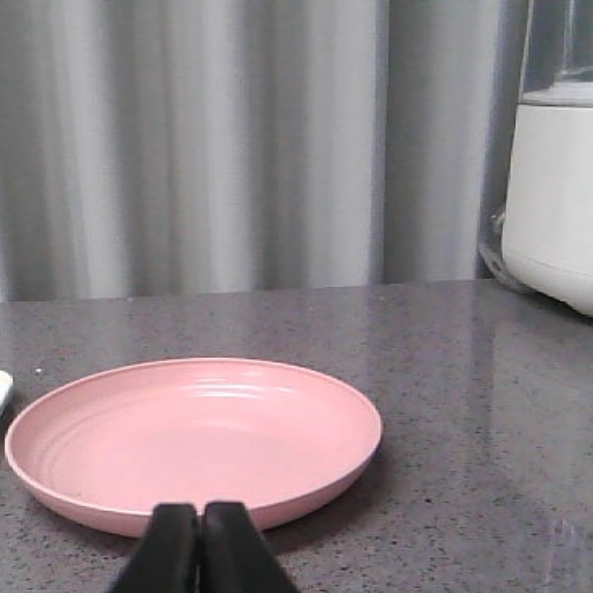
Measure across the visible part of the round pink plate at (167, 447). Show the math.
Physical span: about 18.5 cm
Endpoints: (7, 457), (380, 434)
Span in the image = sqrt((380 - 7)^2 + (457 - 434)^2) = 374 px
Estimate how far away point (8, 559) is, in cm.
35.6
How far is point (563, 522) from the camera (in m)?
0.366
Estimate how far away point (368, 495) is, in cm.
39.6
